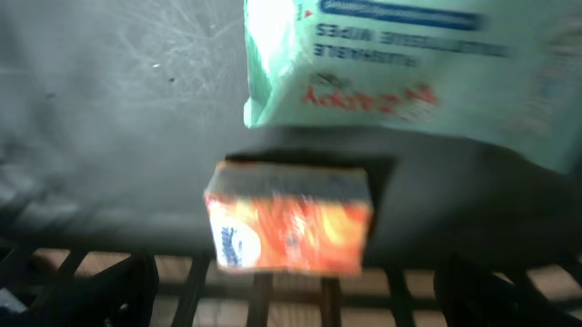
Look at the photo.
<question>In the gripper frame, what is the left/right and up/down move toward the green packet?</question>
<answer>0.051 m to the right and 0.059 m up</answer>
<question>Looking at this photo, what's the depth of the green packet?</question>
<answer>0.093 m</answer>
<question>Are the gripper fingertips closer than 0.07 m to the orange tissue pack? Write 1 for yes and 0 for no.</question>
<answer>1</answer>
